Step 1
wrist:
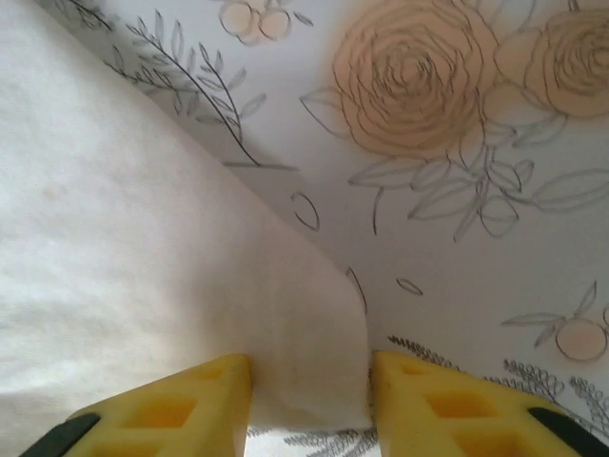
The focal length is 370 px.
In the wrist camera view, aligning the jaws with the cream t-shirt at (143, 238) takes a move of 4.0 centimeters left and 3.2 centimeters up.
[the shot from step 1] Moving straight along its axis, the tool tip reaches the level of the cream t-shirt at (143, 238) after 0.9 centimeters.
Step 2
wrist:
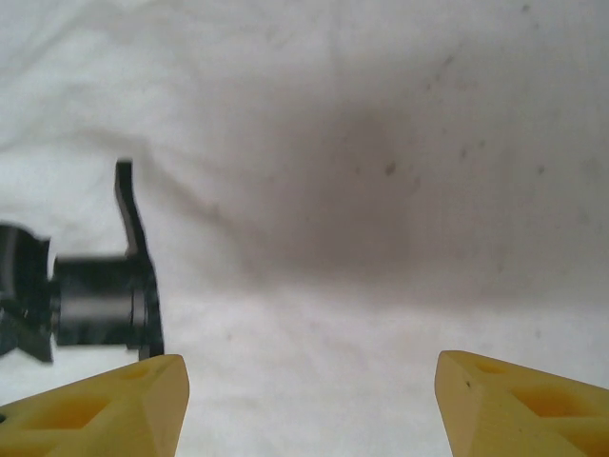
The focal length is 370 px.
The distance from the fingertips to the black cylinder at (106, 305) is 10.9 centimeters.
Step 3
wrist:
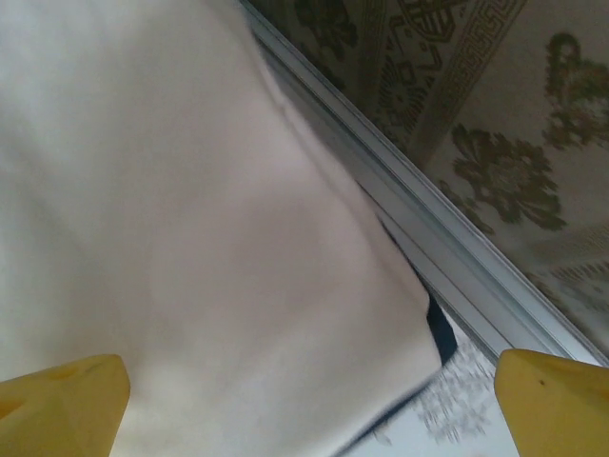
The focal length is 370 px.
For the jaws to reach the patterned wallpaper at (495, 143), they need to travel 8.4 centimeters right, 3.6 centimeters up and 9.5 centimeters forward.
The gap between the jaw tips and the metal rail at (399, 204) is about 17.3 centimeters.
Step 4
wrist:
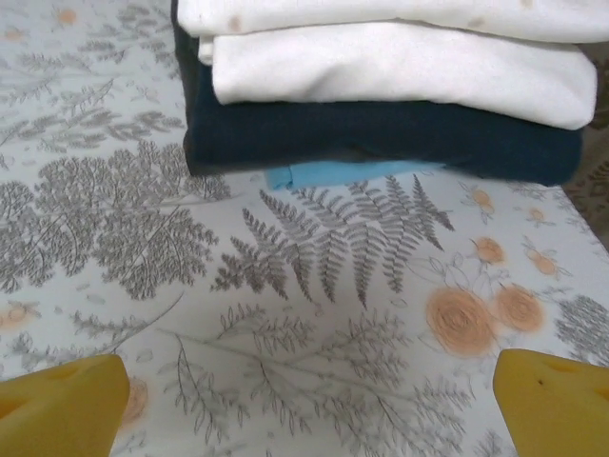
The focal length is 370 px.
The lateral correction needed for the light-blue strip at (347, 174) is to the right.
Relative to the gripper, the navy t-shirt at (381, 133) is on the right.
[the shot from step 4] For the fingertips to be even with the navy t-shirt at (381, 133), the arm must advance 13.6 centimeters.
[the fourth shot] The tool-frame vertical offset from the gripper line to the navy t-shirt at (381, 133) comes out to 3.3 centimeters up.
